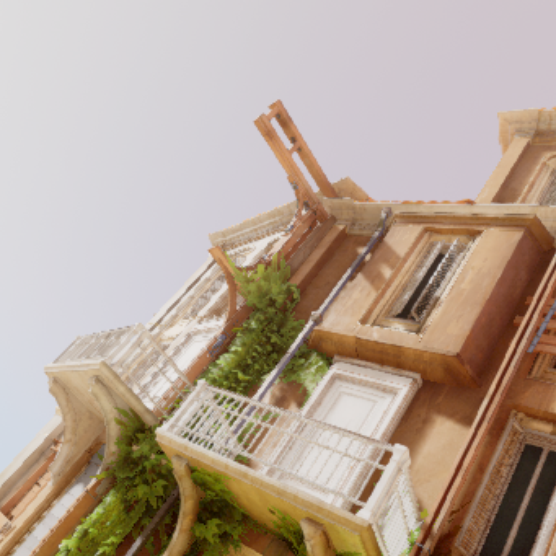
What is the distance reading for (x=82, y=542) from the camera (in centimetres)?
806

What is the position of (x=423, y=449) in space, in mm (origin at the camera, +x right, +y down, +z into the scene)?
(2310, 2830, 8612)

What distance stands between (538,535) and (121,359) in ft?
23.8

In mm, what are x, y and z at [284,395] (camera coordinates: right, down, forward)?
(93, 2392, 10352)

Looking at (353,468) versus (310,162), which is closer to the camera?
(353,468)

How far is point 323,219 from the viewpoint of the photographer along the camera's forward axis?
14.5 metres

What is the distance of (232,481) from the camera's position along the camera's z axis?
6.97 meters

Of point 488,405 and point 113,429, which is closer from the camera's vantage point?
point 488,405

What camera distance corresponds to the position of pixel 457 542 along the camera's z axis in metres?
7.27

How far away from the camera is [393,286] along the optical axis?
37.4ft

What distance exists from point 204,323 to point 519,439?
7781 millimetres

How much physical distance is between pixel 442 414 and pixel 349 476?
78.2 inches

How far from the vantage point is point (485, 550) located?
755 centimetres

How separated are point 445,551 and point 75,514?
6.25 m

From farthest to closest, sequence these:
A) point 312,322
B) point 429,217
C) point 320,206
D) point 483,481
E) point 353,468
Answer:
point 320,206 → point 429,217 → point 312,322 → point 353,468 → point 483,481

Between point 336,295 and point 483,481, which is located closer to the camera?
point 483,481

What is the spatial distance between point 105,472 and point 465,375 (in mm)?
6673

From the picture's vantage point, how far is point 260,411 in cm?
1017

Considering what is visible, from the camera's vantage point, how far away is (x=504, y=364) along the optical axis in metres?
9.17

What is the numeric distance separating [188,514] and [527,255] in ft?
27.0

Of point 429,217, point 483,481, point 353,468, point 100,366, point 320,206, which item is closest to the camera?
point 483,481

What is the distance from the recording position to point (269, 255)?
1298 centimetres

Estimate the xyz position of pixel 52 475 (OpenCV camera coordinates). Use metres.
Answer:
(-5.22, 4.58, 10.97)
